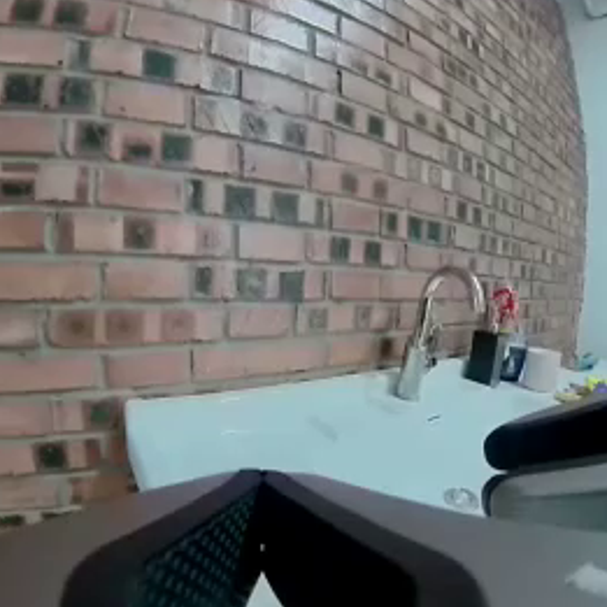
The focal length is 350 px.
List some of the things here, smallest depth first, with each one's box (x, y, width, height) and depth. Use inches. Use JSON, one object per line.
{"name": "silver faucet", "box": [393, 265, 93, 137], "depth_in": 24.2}
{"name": "white cup", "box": [521, 347, 39, 46], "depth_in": 27.3}

